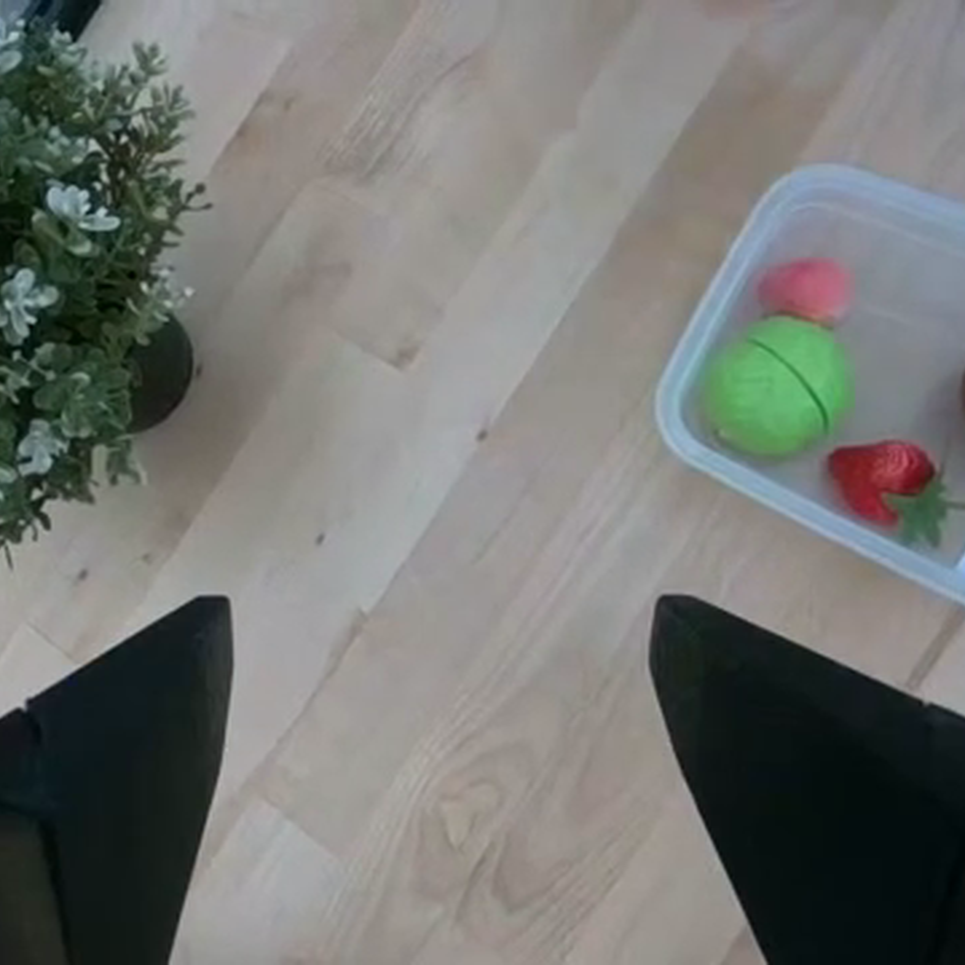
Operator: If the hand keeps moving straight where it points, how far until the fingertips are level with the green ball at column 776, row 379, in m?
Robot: About 0.217 meters
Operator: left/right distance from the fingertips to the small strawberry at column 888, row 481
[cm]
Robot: 17.9 centimeters right
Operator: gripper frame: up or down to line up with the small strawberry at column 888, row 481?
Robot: Down
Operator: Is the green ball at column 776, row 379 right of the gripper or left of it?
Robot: Right
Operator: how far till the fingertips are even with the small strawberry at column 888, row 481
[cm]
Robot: About 20.2 centimeters
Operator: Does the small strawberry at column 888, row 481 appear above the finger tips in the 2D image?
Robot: Yes
